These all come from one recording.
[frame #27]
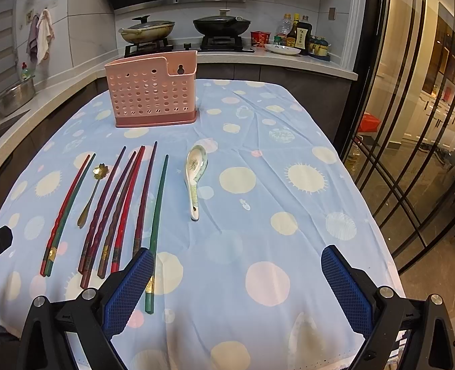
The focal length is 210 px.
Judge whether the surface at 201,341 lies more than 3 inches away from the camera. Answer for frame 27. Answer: Yes
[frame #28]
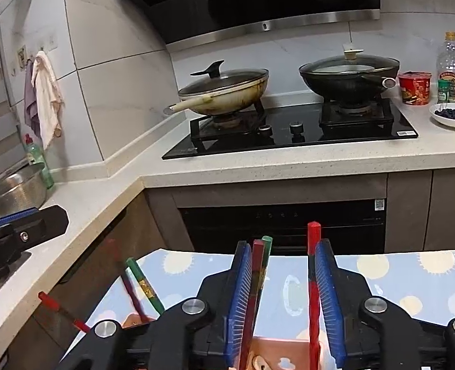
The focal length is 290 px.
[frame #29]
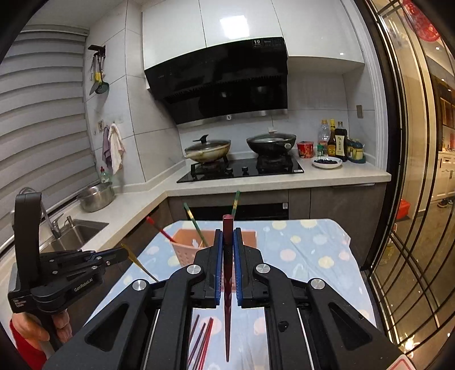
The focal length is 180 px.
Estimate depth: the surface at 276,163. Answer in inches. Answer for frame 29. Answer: About 41.8 inches
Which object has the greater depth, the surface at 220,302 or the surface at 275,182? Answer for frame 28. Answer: The surface at 275,182
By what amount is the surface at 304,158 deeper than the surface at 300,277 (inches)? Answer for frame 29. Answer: About 30.8 inches
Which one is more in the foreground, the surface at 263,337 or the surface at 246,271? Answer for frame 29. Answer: The surface at 246,271
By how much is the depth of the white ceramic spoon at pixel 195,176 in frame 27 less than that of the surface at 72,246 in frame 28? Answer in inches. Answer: 11.9 inches
